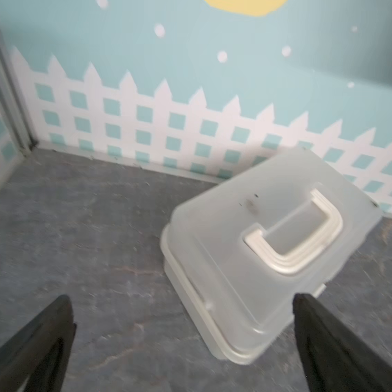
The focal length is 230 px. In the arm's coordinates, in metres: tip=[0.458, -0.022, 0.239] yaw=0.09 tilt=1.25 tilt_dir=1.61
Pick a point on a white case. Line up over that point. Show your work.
White case: pixel (258, 257)
Going straight down, the gripper lands at: (149, 380)
Offset right in the picture ~ 0.092 m
Offset up in the picture ~ 0.077 m
Picture right, in the arm's axes = (cos(yaw), sin(yaw)) = (cos(0.09), sin(0.09)) = (0.996, 0.090)
Picture up, in the arm's axes = (-sin(yaw), cos(yaw)) = (-0.090, 0.996)
Move = offset right * picture right + offset up * picture up = 0.092 * (0.996, 0.090) + 0.077 * (-0.090, 0.996) = (0.085, 0.085) m
Target = tip + move = (0.458, -0.022) + (0.085, 0.085) = (0.543, 0.063) m
Length of the move = sqrt(0.085**2 + 0.085**2) = 0.120 m
Lined up before the move (within 0.02 m)? 0.120 >= 0.02, so no
